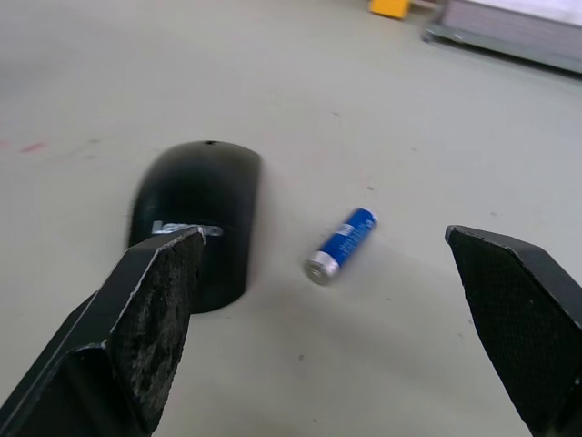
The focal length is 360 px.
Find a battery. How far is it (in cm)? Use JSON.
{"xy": [336, 250], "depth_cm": 16.6}
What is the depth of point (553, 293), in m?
0.063
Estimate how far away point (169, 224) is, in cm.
15.8
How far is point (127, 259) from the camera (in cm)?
7.1
